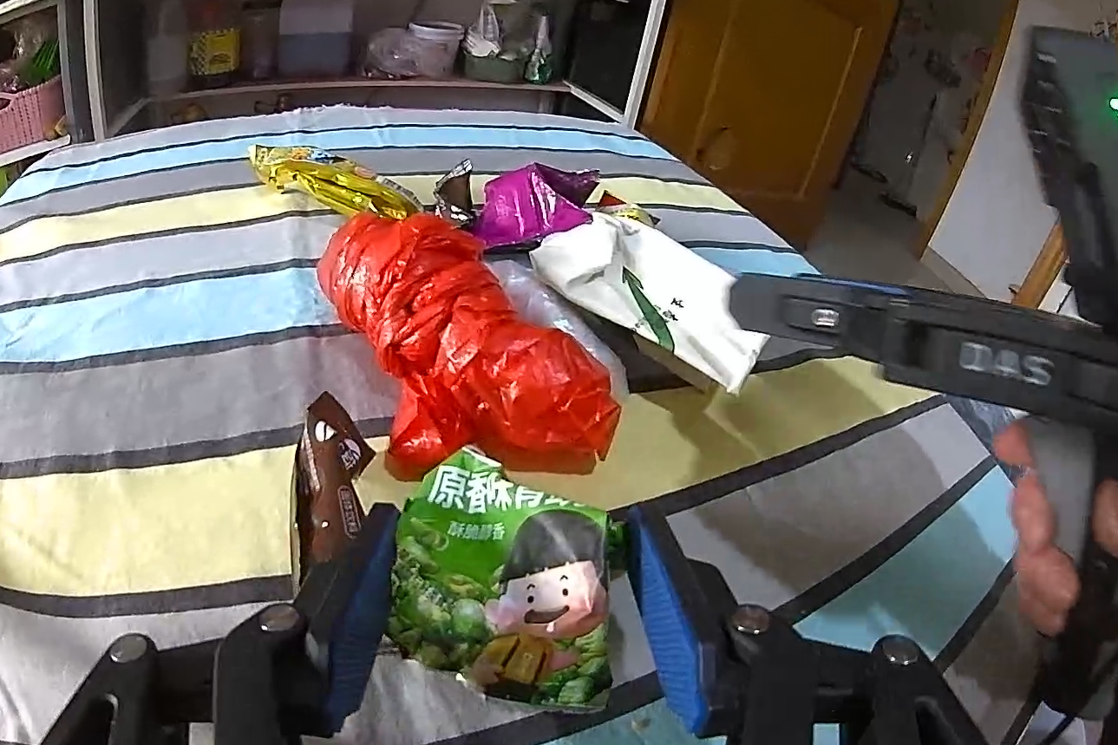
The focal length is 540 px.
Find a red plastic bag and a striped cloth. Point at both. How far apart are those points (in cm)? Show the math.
Red plastic bag: pixel (507, 385), depth ≈ 14.8 cm
Striped cloth: pixel (64, 471), depth ≈ 12.7 cm
Offset across the image ≈ 14.9 cm
Depth offset = 14.8 - 12.7 = 2.1 cm
Distance = sqrt(offset across the image^2 + depth offset^2) = sqrt(14.9^2 + 2.1^2) = 15.0 cm
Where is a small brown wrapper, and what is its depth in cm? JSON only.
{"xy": [334, 455], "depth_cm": 13.4}
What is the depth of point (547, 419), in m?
0.149
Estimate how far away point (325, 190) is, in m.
0.248
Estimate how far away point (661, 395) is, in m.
0.203
